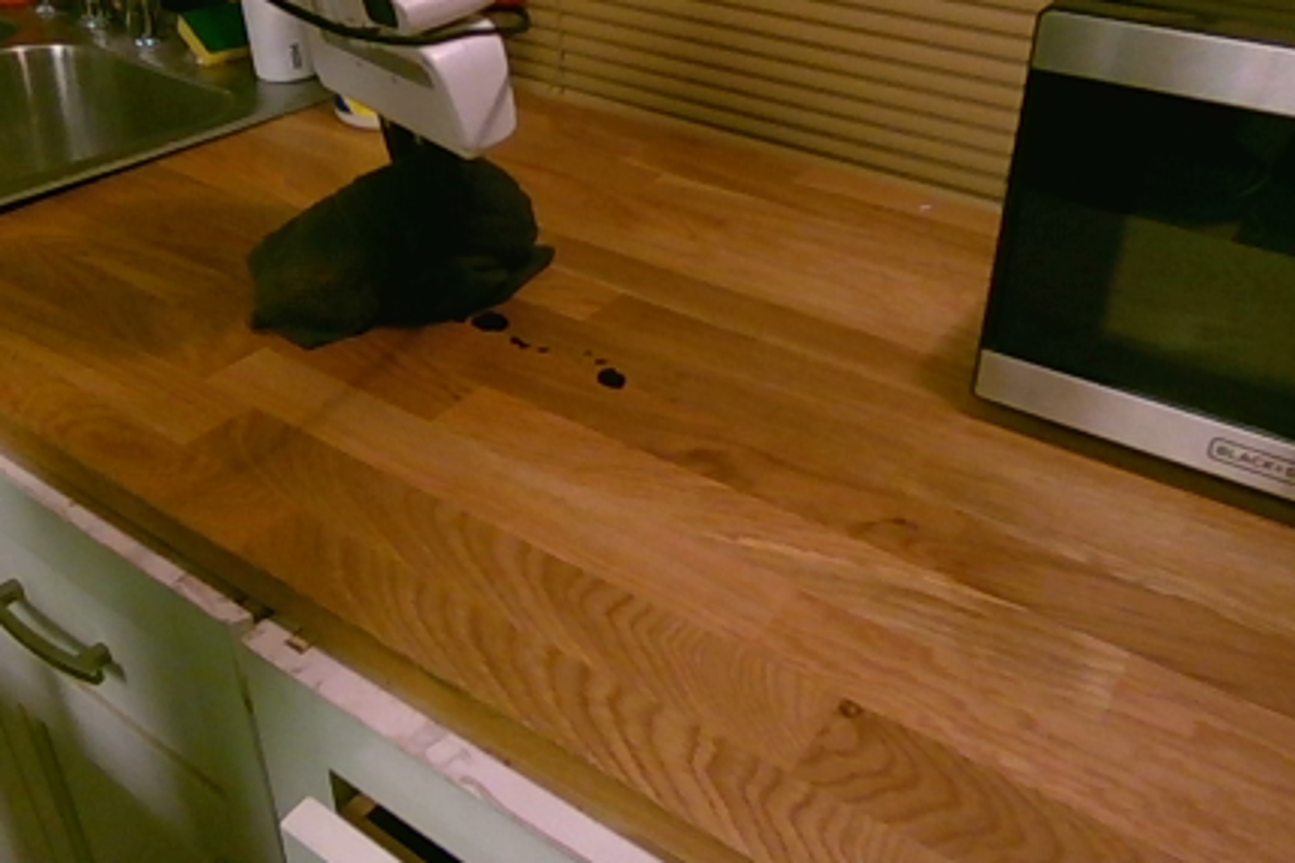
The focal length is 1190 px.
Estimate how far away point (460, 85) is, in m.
0.673
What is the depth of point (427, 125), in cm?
72.2
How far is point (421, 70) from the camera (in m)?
0.701
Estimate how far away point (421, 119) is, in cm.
72.5
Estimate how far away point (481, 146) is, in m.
0.693
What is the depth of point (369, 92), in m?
0.770
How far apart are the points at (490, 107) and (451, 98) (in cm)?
2.5
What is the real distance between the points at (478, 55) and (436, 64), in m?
0.026
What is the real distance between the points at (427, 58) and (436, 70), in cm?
0.8
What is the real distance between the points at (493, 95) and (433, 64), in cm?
4.0
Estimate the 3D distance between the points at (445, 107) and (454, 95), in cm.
2.0
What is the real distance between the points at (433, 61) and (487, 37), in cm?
3.7
